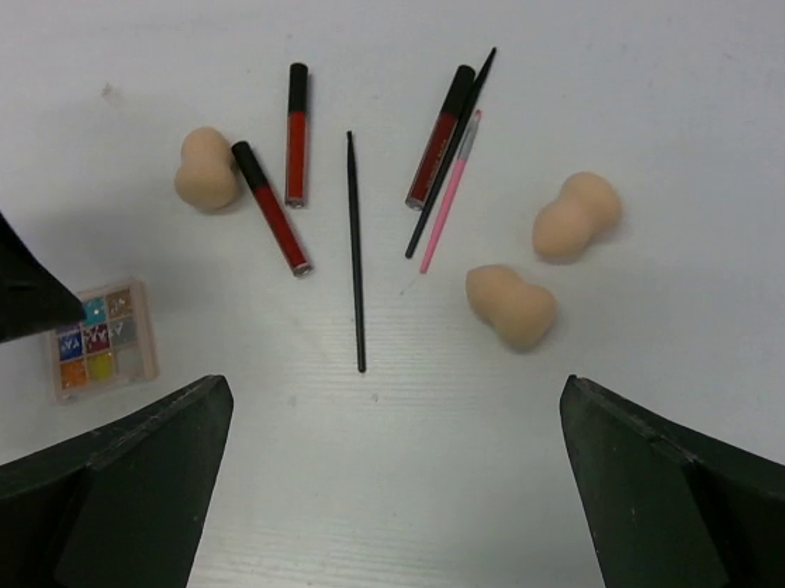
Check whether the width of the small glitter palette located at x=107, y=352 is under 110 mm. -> yes
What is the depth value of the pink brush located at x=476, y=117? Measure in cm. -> around 37 cm
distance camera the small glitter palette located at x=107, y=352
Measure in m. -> around 0.36 m
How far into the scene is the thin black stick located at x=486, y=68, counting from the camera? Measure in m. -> around 0.37 m
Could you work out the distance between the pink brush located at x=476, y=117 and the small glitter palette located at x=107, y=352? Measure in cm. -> around 29 cm
